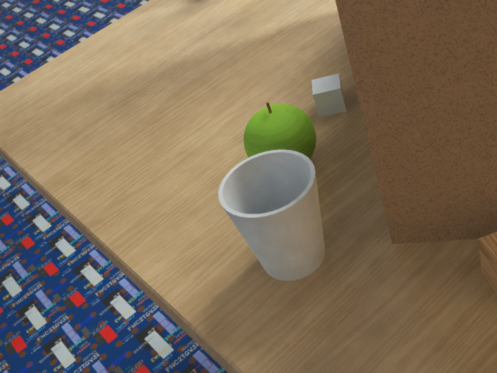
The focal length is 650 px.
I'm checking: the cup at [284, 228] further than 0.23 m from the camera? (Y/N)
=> Y
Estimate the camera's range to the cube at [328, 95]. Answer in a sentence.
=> Along the camera's viewing axis, the cube at [328, 95] is 0.602 m out.
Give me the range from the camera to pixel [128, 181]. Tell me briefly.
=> The scene depth at pixel [128, 181] is 0.633 m.
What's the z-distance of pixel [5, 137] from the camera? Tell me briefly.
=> The scene depth at pixel [5, 137] is 0.781 m.
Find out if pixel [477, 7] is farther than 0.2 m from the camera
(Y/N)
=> Y
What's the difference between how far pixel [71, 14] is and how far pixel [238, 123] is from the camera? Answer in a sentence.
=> Pixel [71, 14] is more remote from the camera than pixel [238, 123] by 2.922 m.
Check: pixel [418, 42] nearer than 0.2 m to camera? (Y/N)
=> N
